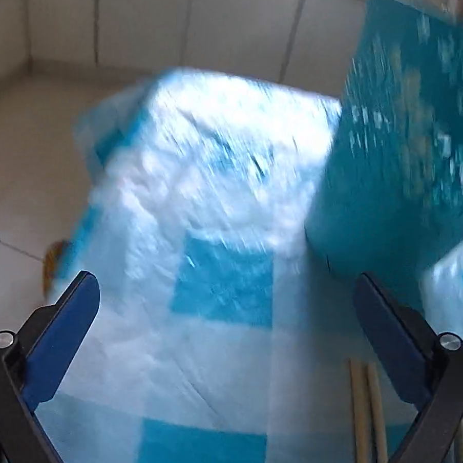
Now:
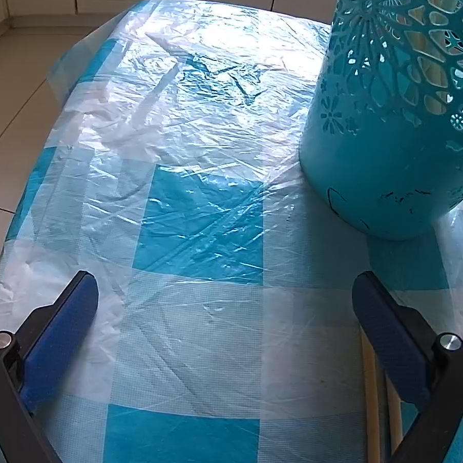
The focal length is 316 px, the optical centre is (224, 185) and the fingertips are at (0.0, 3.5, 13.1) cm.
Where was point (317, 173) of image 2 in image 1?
[319, 242]
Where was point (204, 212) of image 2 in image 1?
[225, 269]
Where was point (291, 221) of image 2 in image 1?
[296, 278]
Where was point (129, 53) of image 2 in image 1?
[163, 127]
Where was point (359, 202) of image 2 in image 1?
[353, 264]
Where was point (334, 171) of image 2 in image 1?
[332, 240]
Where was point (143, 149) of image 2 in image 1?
[175, 214]
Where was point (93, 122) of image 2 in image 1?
[133, 187]
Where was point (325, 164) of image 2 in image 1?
[325, 234]
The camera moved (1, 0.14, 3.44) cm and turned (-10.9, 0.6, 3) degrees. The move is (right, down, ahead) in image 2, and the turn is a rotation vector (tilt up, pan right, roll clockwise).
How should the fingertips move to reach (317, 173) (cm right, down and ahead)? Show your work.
Same point in image 1: (319, 242)
Lens distortion: small
With the camera's turn undone = (319, 242) rotated by (10.9, -0.6, -3) degrees = (315, 176)
Parallax in y = 176 - 173 = 3 px, too small to triangulate
Depth ~ 15.5 cm
Right of the camera = (x - centre x) * depth / focal length = (317 - 224) * 15.5 / 316 = 4.6 cm
Down from the camera = (y - centre y) * depth / focal length = (173 - 185) * 15.5 / 316 = -0.6 cm
Offset = (right, down, depth) - fingertips = (4.6, -0.6, 15.5) - (0.0, 3.5, 13.1) = (4.6, -4.1, 2.4) cm
Between the fingers? no
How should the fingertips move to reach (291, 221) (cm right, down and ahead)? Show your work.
Same point in image 1: (296, 278)
Lens distortion: small
With the camera's turn undone = (296, 278) rotated by (10.9, -0.6, -3) degrees = (293, 212)
Parallax in y = 212 - 221 = -9 px, too small to triangulate
Depth ~ 14.7 cm
Right of the camera = (x - centre x) * depth / focal length = (291 - 224) * 14.7 / 316 = 3.1 cm
Down from the camera = (y - centre y) * depth / focal length = (221 - 185) * 14.7 / 316 = 1.7 cm
Offset = (right, down, depth) - fingertips = (3.1, 1.7, 14.7) - (0.0, 3.5, 13.1) = (3.1, -1.8, 1.6) cm
Between the fingers? no
